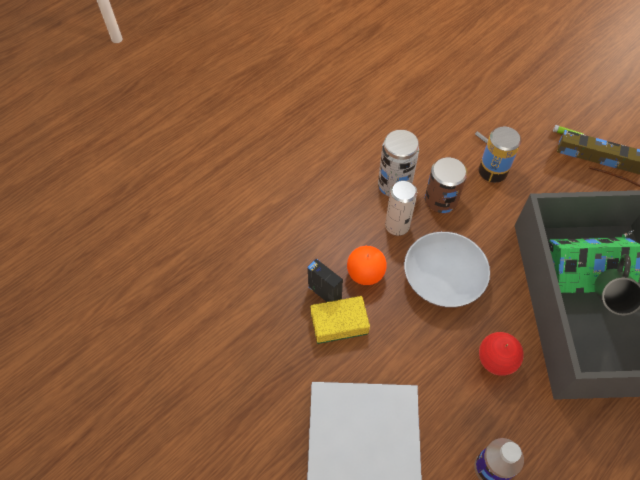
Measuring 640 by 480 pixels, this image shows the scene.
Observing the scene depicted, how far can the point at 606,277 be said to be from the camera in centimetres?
114.8

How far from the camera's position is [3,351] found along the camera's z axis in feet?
3.938

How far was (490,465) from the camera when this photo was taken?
3.269 feet

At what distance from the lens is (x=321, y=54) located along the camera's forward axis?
5.284 ft

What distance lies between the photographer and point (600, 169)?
1408 millimetres

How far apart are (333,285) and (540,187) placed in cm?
55.8

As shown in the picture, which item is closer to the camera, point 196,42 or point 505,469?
point 505,469

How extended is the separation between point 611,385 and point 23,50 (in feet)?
5.207

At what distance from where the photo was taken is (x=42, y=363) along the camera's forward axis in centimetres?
118.7

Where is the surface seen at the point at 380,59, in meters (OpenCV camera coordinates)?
(0.156, -0.466, 1.600)

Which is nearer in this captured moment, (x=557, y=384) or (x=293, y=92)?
(x=557, y=384)

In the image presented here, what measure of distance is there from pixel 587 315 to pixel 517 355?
213mm

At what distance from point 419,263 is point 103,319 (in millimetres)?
648

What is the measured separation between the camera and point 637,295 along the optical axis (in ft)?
3.727

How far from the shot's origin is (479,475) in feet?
3.494

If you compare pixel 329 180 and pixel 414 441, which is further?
pixel 329 180

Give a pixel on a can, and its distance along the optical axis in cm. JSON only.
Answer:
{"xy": [400, 207], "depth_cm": 123.2}

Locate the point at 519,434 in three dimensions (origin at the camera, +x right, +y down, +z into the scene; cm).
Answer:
(35.9, 35.0, 111.3)
